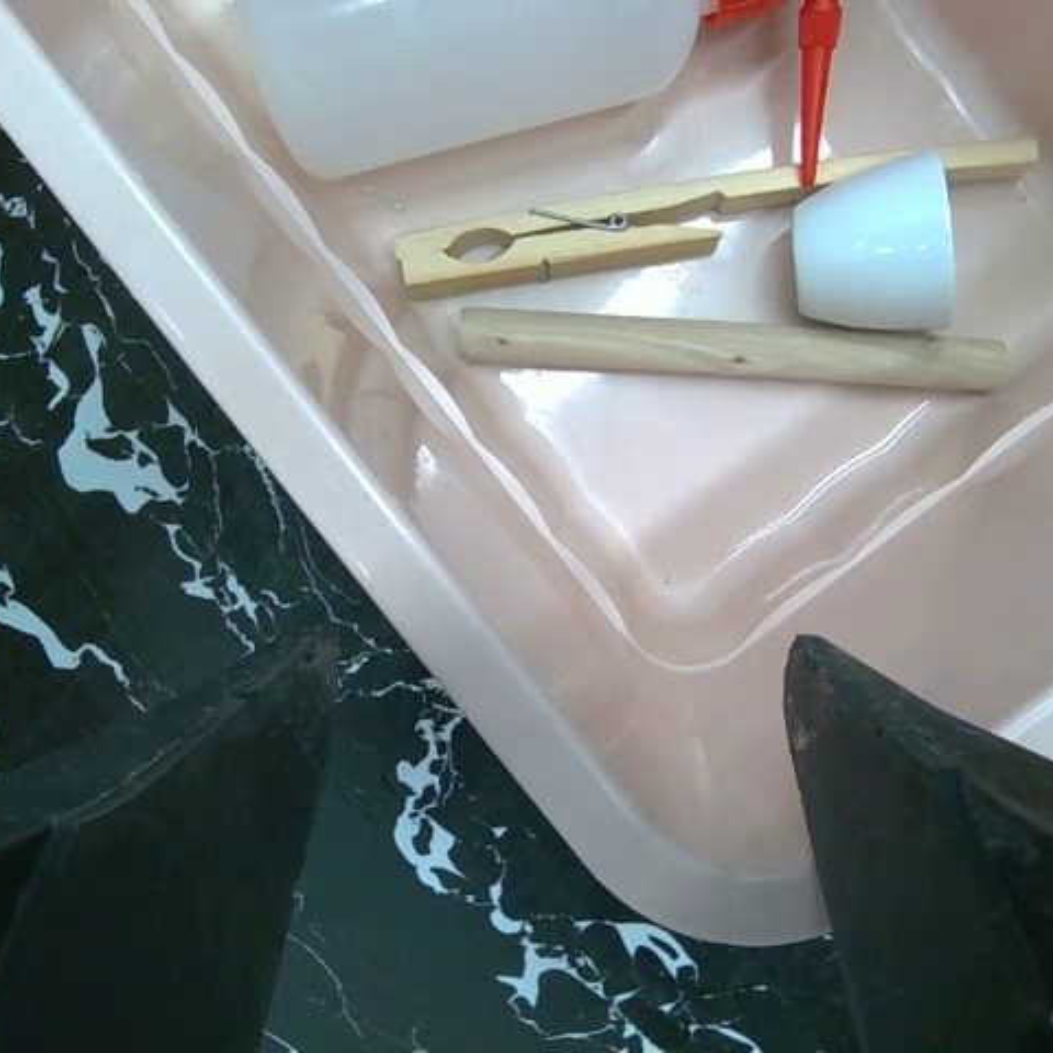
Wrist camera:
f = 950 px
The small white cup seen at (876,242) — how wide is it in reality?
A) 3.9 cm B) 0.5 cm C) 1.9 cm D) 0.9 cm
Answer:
A)
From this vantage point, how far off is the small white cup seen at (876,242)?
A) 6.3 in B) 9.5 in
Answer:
B)
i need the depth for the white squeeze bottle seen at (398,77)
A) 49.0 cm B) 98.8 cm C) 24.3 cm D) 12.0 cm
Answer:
C)
